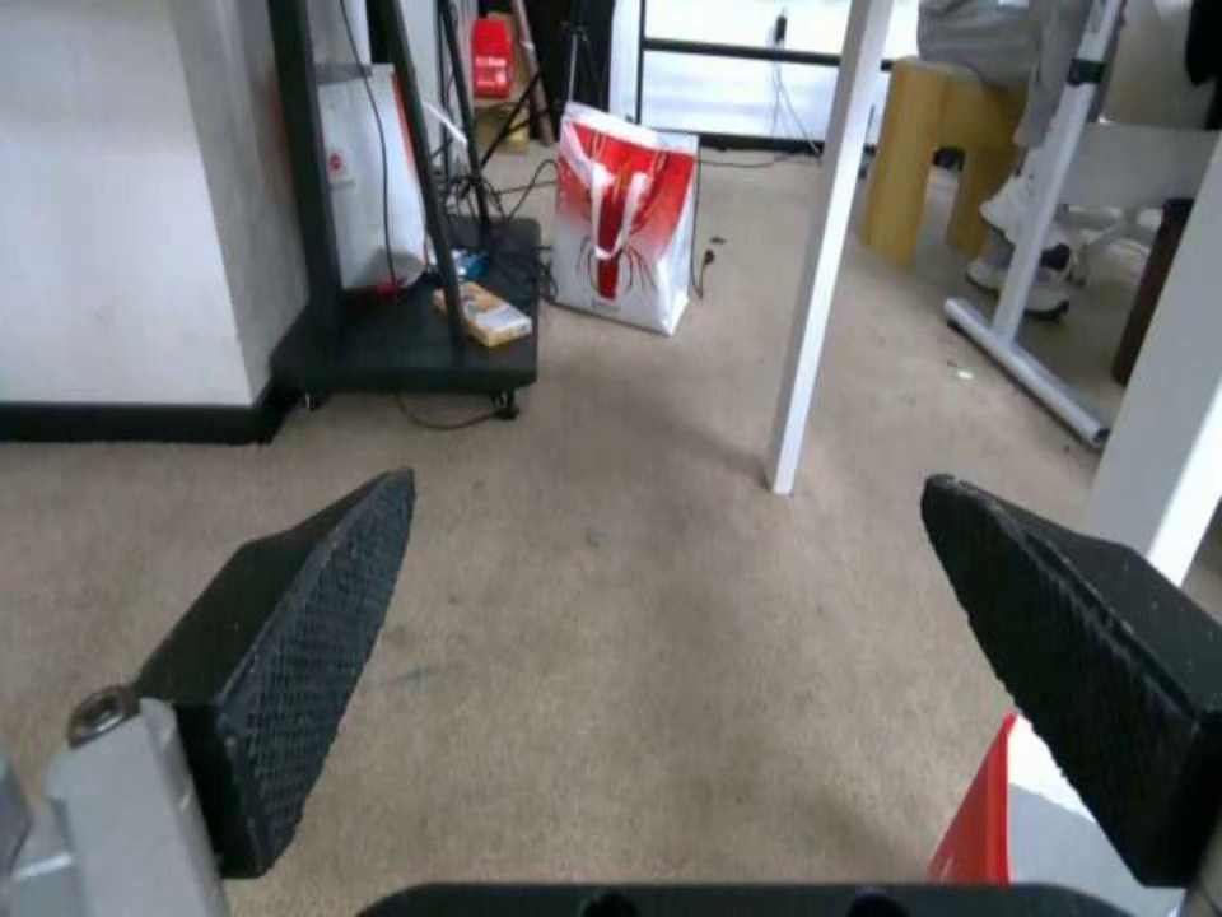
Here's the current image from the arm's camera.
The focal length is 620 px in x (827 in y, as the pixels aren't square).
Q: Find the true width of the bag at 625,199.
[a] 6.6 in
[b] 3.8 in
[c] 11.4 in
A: c
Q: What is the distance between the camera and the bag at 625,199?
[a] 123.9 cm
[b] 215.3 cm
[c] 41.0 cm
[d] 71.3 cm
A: a
